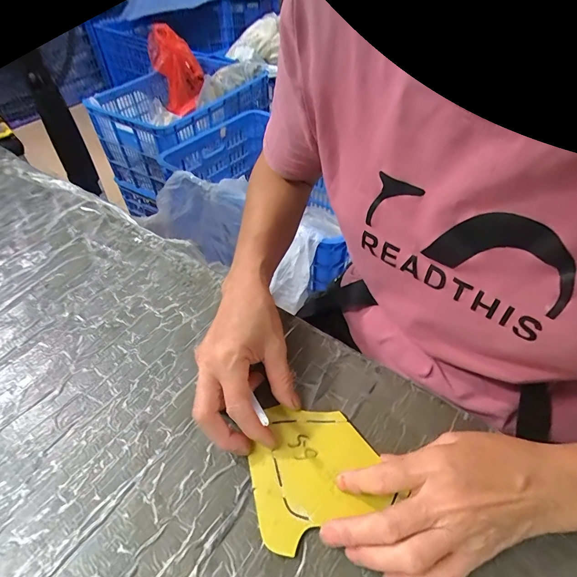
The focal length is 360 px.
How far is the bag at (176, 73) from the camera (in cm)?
144.5
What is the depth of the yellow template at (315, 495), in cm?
28.8
